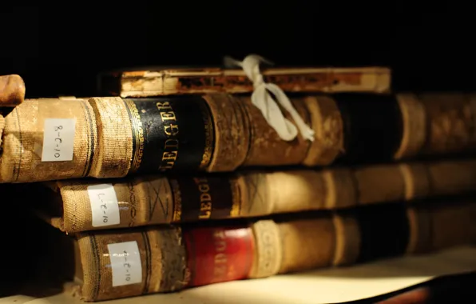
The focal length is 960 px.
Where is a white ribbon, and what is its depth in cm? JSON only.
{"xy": [270, 102], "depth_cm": 91.7}
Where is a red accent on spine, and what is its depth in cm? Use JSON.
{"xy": [219, 254], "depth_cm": 89.6}
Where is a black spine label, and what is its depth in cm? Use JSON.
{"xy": [170, 134], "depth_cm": 86.3}
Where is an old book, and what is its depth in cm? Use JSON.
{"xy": [241, 82], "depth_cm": 92.9}
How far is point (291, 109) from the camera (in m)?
0.925
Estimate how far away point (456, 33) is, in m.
1.186
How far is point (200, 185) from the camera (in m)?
0.893
